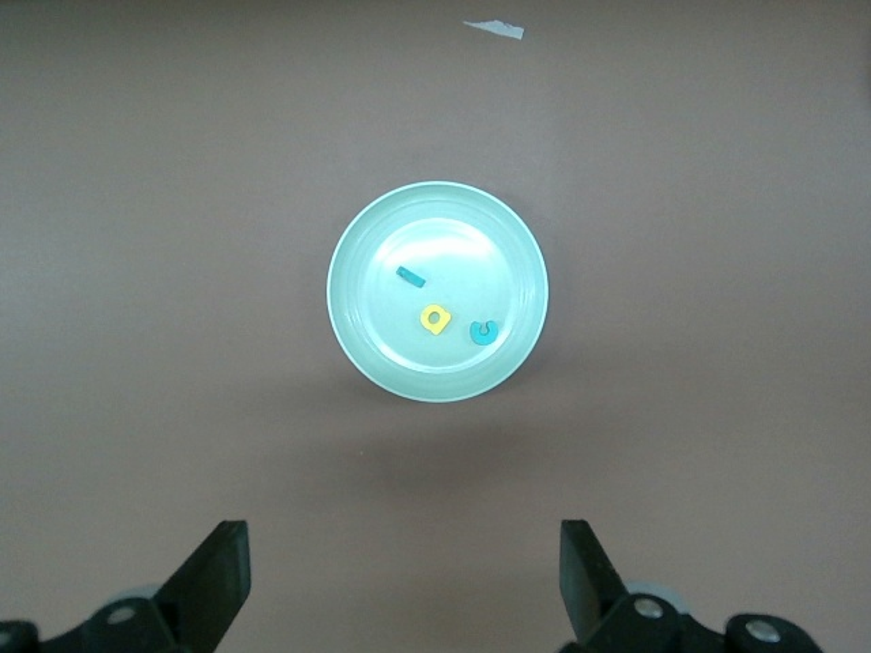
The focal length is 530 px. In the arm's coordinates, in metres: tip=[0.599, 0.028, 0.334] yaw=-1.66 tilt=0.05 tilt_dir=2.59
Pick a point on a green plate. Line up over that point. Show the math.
Green plate: at (437, 282)
Spot straight below the gripper: (436, 352)
Gap right in the image: about 0.002 m
Gap up in the image: about 0.066 m
Image right, in the arm's axes = (cos(yaw), sin(yaw)) = (cos(-1.66), sin(-1.66)) = (-0.089, -0.996)
Image up, in the arm's axes = (-sin(yaw), cos(yaw)) = (0.996, -0.089)
Move = gap right * image right + gap up * image up = 0.002 * (-0.089, -0.996) + 0.066 * (0.996, -0.089) = (0.066, -0.008) m
New position = tip + move = (0.599, 0.028) + (0.066, -0.008) = (0.665, 0.020) m
Distance to move = sqrt(0.066^2 + (-0.008)^2) = 0.066 m
Lined up before moving (within 0.02 m)? 0.066 >= 0.02, so no
